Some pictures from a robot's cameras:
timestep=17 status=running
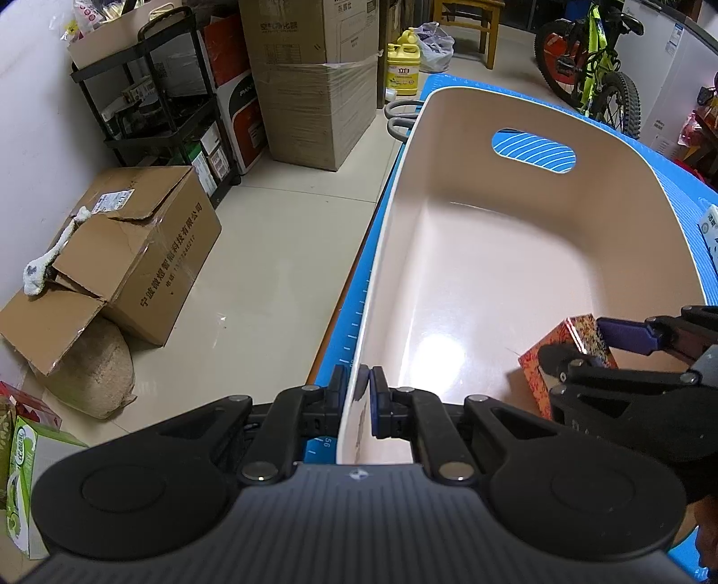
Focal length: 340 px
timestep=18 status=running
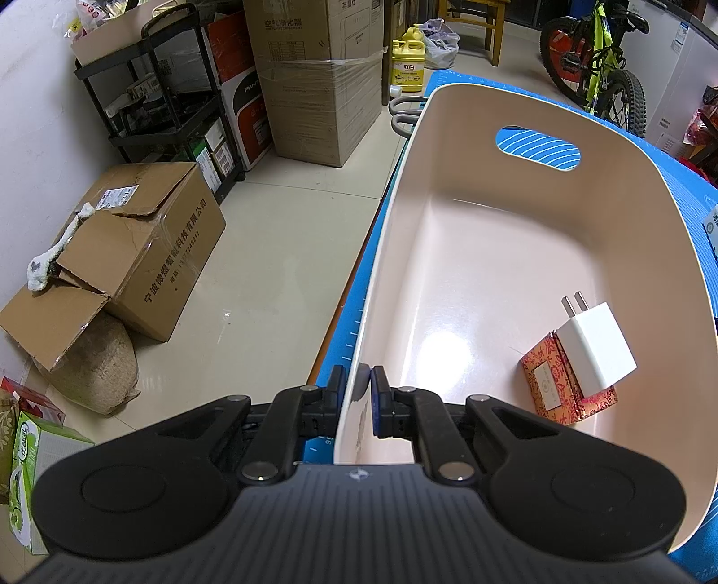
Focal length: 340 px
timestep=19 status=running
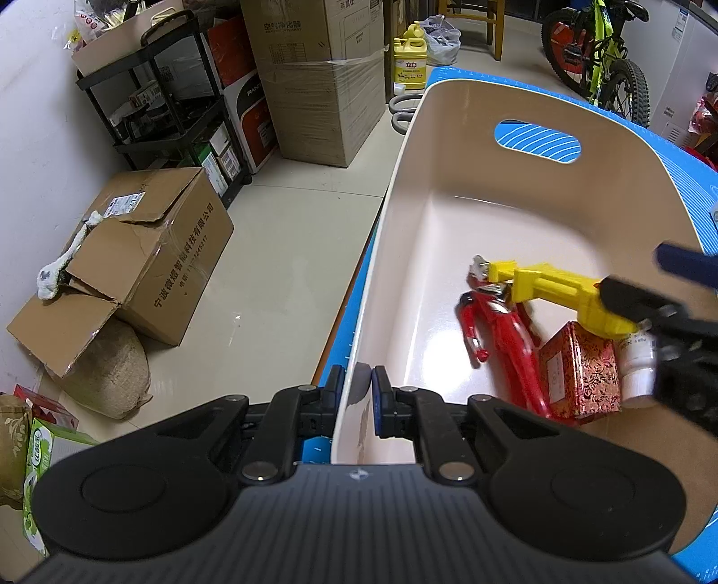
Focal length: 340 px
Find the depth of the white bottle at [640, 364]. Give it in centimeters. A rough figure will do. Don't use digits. Fourteen centimetres.
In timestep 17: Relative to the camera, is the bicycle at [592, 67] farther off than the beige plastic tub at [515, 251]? Yes.
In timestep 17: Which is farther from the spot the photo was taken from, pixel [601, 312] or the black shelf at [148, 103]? The black shelf at [148, 103].
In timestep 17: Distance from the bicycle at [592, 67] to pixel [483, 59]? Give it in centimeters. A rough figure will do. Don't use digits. One hundred three centimetres.
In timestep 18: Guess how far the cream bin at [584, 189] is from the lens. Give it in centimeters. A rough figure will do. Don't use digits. Twenty-five centimetres.
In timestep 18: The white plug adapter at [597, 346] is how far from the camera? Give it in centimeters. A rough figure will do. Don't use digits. Fifteen centimetres.
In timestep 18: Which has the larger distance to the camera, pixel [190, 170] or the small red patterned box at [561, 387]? Pixel [190, 170].
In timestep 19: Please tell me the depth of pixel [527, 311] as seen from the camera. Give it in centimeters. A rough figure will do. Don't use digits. Twenty-three centimetres.
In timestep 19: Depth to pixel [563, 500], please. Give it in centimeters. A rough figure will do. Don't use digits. Four centimetres.
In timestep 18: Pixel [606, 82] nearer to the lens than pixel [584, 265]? No.
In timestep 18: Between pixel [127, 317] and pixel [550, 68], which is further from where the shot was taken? Pixel [550, 68].
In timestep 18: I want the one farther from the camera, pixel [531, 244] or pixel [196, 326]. Pixel [196, 326].
